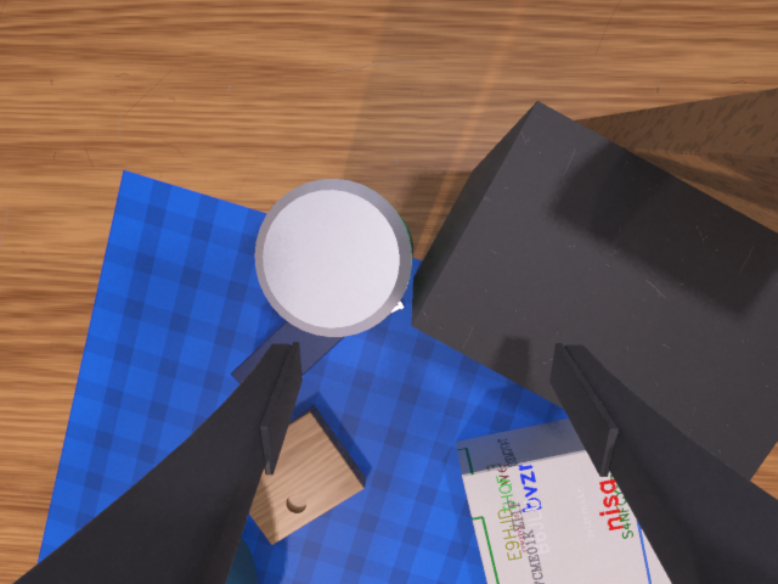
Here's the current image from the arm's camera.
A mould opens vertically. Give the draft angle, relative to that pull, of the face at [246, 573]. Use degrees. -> 0°
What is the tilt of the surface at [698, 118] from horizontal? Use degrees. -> 90°
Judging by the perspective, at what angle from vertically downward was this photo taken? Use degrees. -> 8°
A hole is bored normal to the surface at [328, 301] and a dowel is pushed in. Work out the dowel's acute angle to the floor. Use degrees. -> 90°
